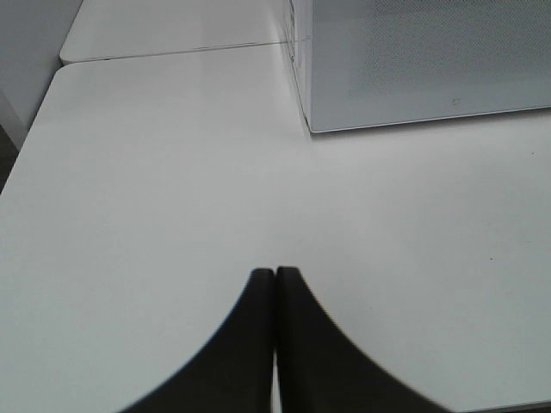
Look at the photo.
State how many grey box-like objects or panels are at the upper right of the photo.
There is one grey box-like object or panel at the upper right.

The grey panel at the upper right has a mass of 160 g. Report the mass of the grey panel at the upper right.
The grey panel has a mass of 160 g.

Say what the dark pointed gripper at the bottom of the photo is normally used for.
It is normally used for grasping and holding objects.

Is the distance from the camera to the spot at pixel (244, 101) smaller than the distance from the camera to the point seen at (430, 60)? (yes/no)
No.

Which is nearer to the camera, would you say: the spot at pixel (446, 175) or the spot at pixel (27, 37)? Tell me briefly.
Should be the spot at pixel (446, 175).

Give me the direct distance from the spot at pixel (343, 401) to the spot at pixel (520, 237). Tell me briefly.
About 0.422 metres apart.

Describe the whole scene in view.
A smooth, plain white surface fills most of the view, with a grey panel or box-like object standing at the upper right. A thin seam runs along the back of the white surface towards the left. A dark, pointed shape, which looks like part of the gripper, comes in from the bottom edge.

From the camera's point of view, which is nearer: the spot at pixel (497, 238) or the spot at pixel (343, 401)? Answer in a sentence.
The closer one is the spot at pixel (343, 401).

